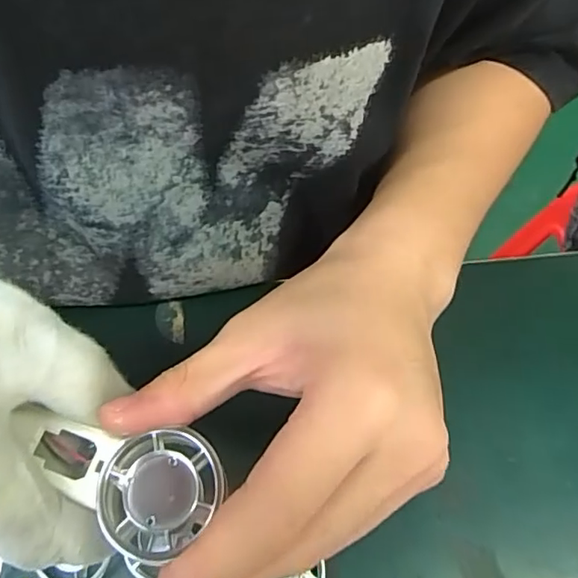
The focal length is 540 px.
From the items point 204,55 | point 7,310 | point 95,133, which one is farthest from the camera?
point 95,133

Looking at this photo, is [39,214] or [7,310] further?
[39,214]

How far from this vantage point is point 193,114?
0.219 meters

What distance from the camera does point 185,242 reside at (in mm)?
273

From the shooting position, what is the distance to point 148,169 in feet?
0.781

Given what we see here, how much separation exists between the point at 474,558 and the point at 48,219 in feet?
0.831

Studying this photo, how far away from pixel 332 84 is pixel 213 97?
4.9 cm

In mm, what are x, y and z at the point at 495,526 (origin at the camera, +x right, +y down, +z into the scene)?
(94, 109, 279)

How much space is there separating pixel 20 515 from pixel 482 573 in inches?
8.15

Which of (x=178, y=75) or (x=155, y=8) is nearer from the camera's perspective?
(x=155, y=8)

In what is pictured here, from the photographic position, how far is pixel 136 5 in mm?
170

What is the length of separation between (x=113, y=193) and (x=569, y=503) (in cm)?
26.3

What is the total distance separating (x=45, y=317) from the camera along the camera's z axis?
0.576ft

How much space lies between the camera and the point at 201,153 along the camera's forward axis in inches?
9.68

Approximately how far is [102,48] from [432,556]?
261 mm

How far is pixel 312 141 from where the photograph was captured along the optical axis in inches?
9.49

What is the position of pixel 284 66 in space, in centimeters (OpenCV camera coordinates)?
(-0.3, -8.7, 20.3)

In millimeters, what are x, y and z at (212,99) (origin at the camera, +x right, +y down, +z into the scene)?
(-32, -78, 210)

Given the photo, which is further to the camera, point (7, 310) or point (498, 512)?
point (498, 512)

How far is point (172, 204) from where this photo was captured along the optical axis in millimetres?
257

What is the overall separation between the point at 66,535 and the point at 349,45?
197 millimetres

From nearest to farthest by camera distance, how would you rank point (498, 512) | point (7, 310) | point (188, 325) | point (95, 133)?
point (7, 310) < point (95, 133) < point (498, 512) < point (188, 325)

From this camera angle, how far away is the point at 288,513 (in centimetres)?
15.5
